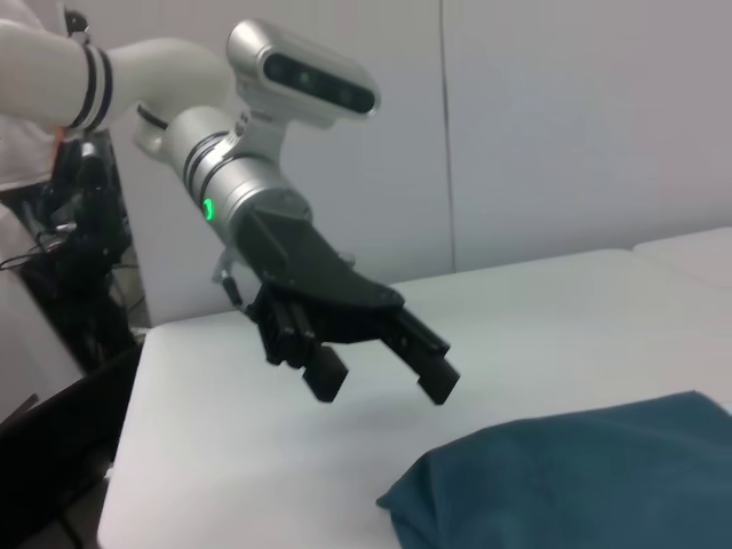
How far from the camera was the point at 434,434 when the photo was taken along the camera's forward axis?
1.654 ft

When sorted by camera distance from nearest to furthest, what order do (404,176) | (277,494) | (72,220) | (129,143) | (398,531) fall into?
1. (398,531)
2. (277,494)
3. (129,143)
4. (404,176)
5. (72,220)

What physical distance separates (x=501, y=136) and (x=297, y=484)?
0.58 metres

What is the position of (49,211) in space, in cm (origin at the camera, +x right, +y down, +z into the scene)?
(-72.2, -14.9, 156.2)

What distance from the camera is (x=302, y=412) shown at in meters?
0.56

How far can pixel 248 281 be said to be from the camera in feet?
2.81

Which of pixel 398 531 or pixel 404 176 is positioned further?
pixel 404 176

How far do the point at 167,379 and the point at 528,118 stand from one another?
54.7 cm

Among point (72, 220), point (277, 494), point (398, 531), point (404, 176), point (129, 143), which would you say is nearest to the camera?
point (398, 531)

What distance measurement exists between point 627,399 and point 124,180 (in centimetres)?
58.6

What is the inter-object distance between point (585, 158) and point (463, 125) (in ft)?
0.55

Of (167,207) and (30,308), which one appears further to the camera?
(30,308)

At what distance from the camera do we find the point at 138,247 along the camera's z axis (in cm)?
81.8

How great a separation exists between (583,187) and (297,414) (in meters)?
0.55

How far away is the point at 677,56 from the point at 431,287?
433mm

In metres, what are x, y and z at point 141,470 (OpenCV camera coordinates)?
(-0.166, 0.139, 0.502)

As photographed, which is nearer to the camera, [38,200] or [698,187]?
[698,187]

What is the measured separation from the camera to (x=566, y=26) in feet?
2.83

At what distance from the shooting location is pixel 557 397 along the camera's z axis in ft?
1.75

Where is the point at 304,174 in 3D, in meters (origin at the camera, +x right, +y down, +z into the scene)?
(-0.087, -0.131, 0.882)

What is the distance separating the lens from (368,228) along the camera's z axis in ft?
2.99

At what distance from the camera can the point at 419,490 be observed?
42.2 cm

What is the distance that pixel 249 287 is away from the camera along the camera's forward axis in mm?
859
